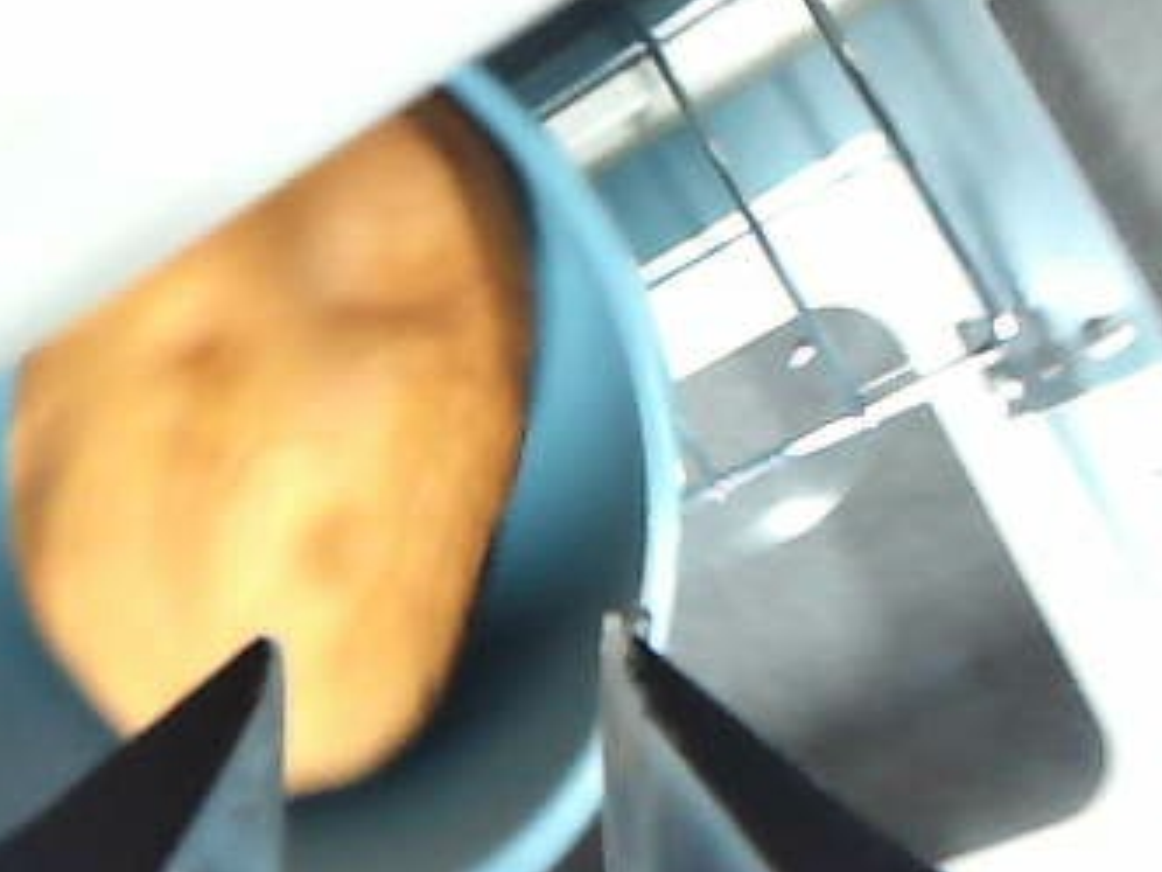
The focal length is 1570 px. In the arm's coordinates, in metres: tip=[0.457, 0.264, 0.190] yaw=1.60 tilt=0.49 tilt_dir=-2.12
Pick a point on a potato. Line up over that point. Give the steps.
Potato: at (278, 478)
Spot straight below the gripper: (626, 564)
Gap right in the image ≈ -0.035 m
Gap up in the image ≈ 0.010 m
Image right, in the arm's axes = (cos(yaw), sin(yaw)) = (cos(1.60), sin(1.60)) = (-0.029, 1.000)
Image up, in the arm's axes = (-sin(yaw), cos(yaw)) = (-1.000, -0.029)
Move = gap right * image right + gap up * image up = -0.035 * (-0.029, 1.000) + 0.010 * (-1.000, -0.029) = (-0.009, -0.035) m
Target = tip + move = (0.457, 0.264) + (-0.009, -0.035) = (0.448, 0.229) m
Distance to move = sqrt((-0.009)^2 + (-0.035)^2) = 0.036 m
Already lined up (within 0.02 m)? 0.036 >= 0.02, so no
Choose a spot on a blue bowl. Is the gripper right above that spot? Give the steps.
Blue bowl: at (589, 450)
Spot straight below the gripper: (626, 564)
Gap right in the image ≈ -0.009 m
Gap up in the image ≈ 0.011 m
Image right, in the arm's axes = (cos(yaw), sin(yaw)) = (cos(1.60), sin(1.60)) = (-0.029, 1.000)
Image up, in the arm's axes = (-sin(yaw), cos(yaw)) = (-1.000, -0.029)
Move = gap right * image right + gap up * image up = -0.009 * (-0.029, 1.000) + 0.011 * (-1.000, -0.029) = (-0.011, -0.009) m
Target = tip + move = (0.457, 0.264) + (-0.011, -0.009) = (0.446, 0.255) m
Distance to move = sqrt((-0.011)^2 + (-0.009)^2) = 0.014 m
Lined up (within 0.02 m)? 0.014 < 0.02, so yes
